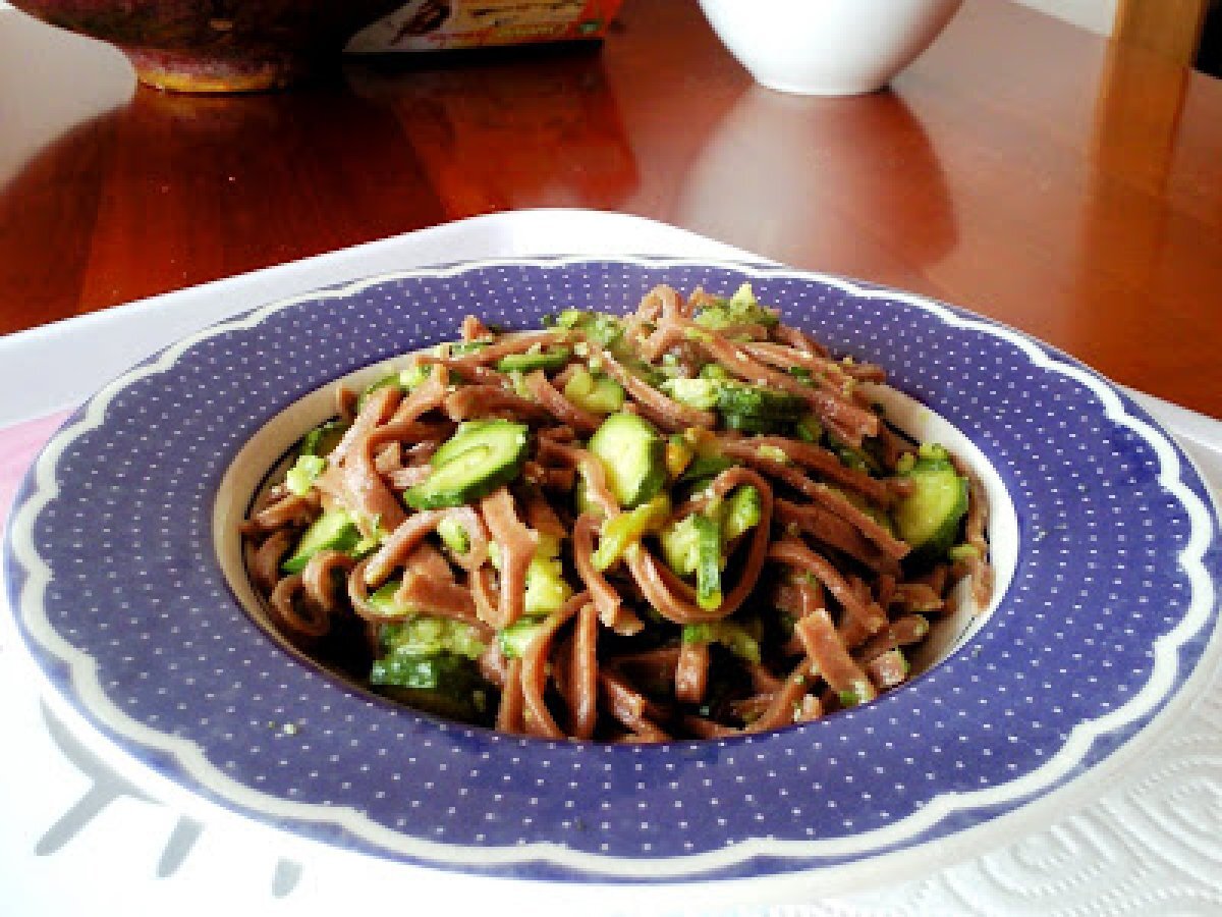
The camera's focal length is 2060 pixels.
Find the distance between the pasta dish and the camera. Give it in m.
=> I'd say 0.415 m.
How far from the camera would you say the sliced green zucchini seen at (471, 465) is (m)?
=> Close to 0.428 m.
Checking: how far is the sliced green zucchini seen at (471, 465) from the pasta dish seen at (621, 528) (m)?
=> Straight line: 0.036 m.
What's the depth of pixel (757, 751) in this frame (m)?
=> About 0.369 m from the camera.
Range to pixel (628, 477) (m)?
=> Around 0.424 m.
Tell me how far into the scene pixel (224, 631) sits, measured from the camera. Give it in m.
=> The camera is 0.400 m from pixel (224, 631).
